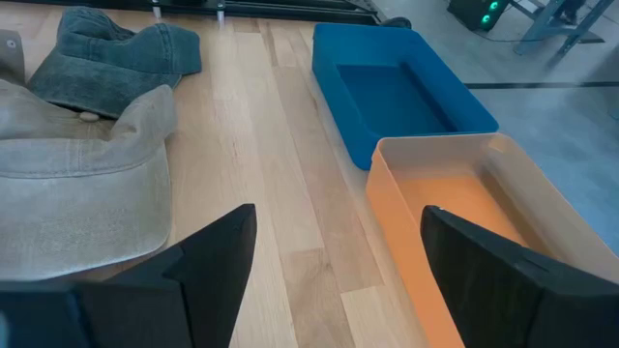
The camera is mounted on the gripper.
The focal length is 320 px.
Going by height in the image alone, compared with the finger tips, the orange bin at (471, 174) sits higher.
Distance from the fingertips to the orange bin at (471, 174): 37 centimeters.
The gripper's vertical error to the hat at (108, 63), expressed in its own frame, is 5 centimeters up.
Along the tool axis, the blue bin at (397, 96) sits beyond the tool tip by 43 centimeters.
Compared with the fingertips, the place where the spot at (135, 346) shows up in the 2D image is lower.
